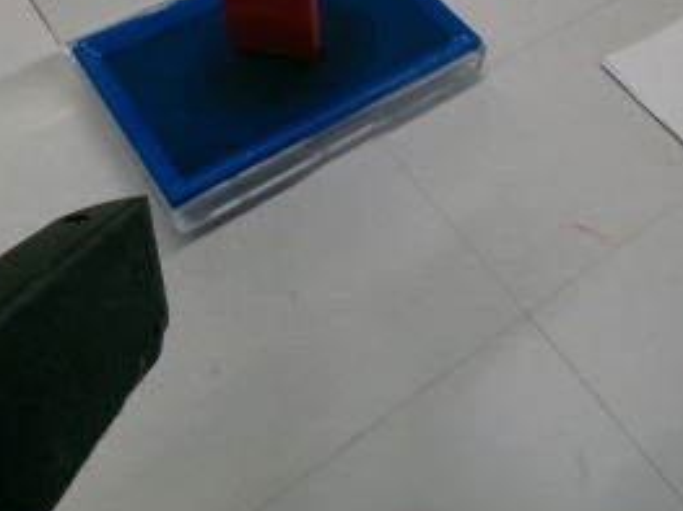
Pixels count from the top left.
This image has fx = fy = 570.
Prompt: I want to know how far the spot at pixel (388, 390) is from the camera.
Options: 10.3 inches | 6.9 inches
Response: 6.9 inches

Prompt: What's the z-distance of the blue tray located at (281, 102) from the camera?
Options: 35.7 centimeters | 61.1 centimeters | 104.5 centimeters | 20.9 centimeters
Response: 20.9 centimeters

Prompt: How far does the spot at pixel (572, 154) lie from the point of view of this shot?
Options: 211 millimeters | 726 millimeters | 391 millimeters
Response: 211 millimeters

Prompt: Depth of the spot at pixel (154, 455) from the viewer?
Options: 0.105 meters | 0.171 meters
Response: 0.171 meters

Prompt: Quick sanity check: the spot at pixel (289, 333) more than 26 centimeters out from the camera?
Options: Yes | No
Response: No

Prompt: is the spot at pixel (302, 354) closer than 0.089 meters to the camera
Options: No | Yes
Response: No

